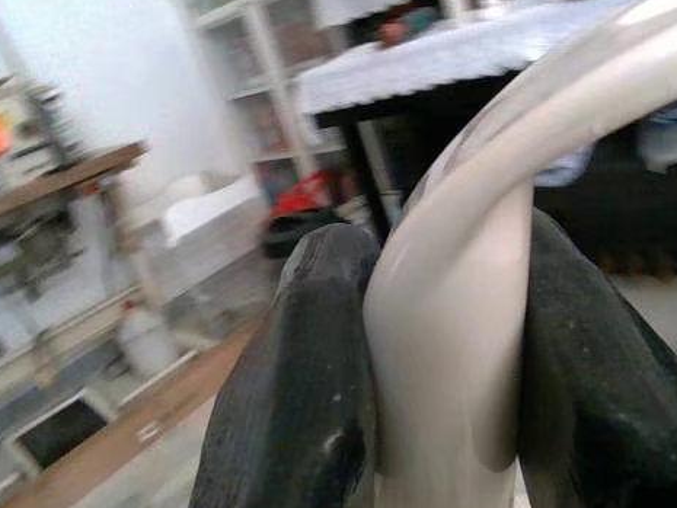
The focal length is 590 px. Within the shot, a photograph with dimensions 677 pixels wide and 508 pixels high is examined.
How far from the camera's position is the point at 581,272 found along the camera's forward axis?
6.7 cm

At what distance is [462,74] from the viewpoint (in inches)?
45.61

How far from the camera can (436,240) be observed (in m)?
0.061

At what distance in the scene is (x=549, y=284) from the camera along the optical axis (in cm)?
6.7

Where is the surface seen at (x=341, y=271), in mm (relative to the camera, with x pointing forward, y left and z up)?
(73, -1, -2)

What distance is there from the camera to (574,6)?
3.227ft

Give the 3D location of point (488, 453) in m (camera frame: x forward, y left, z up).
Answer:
(0.074, -0.019, -0.026)

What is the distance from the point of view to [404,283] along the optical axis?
0.063 metres

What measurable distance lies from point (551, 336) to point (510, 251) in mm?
10

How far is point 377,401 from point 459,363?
0.038ft

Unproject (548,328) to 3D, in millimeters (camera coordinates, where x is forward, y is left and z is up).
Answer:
(63, -23, -8)

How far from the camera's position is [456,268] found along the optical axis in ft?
0.199

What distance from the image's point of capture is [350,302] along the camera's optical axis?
2.72 inches

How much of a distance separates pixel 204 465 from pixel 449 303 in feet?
0.104

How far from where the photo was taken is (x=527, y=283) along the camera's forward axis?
0.220 ft

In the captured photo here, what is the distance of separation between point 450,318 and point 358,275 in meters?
0.015
